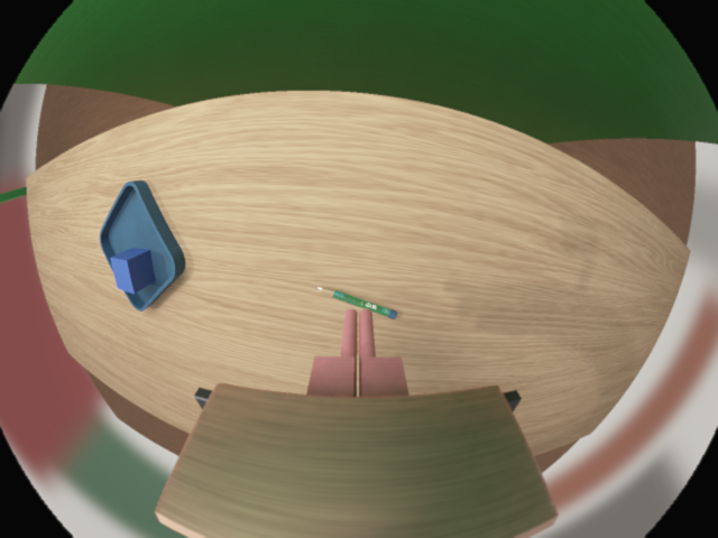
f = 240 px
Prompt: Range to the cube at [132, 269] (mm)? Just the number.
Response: 211

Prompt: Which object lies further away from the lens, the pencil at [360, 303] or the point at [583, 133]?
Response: point at [583, 133]

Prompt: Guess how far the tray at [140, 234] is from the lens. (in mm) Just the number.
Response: 235

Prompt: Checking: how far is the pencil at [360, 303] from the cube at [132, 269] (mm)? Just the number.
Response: 288

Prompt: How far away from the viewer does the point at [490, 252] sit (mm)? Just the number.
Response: 232

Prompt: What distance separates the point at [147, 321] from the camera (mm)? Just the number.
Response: 289

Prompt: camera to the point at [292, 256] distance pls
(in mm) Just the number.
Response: 241

